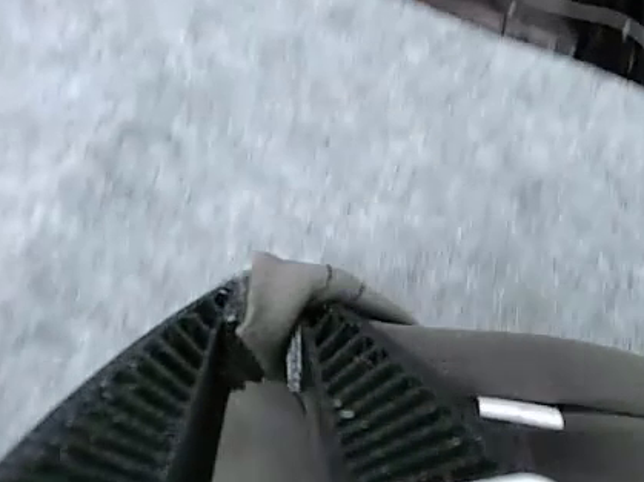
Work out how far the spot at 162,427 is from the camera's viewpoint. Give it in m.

0.093 meters

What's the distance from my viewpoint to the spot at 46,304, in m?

0.212 meters

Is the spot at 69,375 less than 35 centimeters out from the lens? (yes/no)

Yes

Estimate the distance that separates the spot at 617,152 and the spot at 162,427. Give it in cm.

22.3 centimeters

